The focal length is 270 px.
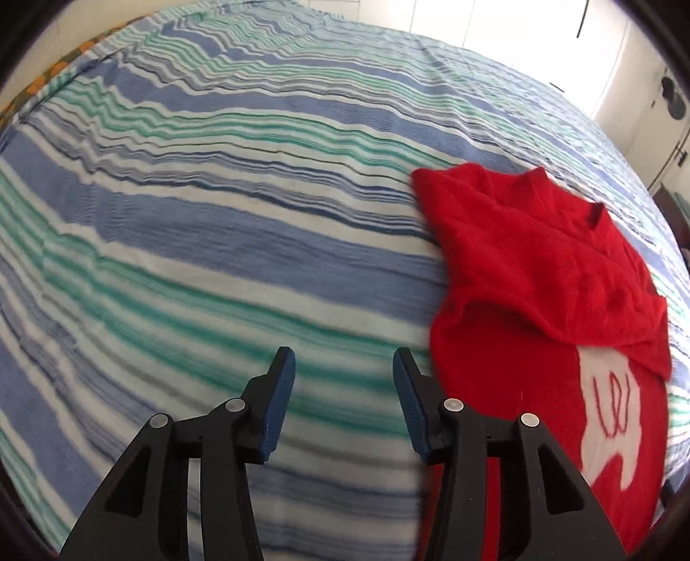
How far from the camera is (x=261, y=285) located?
0.15m

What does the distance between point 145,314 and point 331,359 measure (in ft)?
0.40

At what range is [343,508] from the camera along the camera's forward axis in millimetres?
93

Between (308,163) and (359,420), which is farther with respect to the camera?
(308,163)

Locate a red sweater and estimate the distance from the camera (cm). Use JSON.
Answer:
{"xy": [538, 268], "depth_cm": 17.2}

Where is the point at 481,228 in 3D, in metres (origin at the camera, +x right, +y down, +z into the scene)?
(0.105, -0.044, 0.179)

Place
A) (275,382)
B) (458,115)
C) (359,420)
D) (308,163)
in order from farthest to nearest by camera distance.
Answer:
1. (458,115)
2. (308,163)
3. (359,420)
4. (275,382)

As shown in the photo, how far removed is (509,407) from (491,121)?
401 mm

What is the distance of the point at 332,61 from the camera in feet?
1.18

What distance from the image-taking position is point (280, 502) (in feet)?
0.30

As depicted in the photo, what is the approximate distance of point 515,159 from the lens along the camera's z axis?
260mm

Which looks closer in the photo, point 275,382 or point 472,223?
point 275,382

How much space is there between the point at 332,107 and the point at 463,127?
0.17 metres

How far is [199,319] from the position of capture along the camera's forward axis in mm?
137

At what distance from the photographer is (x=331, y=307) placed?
147mm

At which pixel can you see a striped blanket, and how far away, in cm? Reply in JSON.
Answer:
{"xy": [224, 241], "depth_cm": 16.4}

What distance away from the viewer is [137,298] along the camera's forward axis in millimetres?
138

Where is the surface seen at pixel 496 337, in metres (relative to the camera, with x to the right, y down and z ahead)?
(0.090, 0.030, 0.136)

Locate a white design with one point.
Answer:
(612,414)

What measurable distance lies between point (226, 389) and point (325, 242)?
0.11 meters
